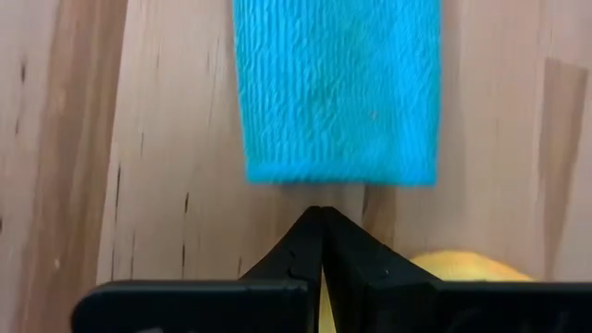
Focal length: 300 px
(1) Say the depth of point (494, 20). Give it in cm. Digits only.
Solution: 12.8
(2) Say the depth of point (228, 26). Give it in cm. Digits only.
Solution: 9.6
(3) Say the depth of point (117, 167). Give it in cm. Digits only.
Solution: 8.7
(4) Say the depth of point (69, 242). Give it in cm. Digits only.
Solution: 8.4
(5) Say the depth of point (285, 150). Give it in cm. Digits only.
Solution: 9.2
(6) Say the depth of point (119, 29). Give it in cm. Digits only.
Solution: 8.7
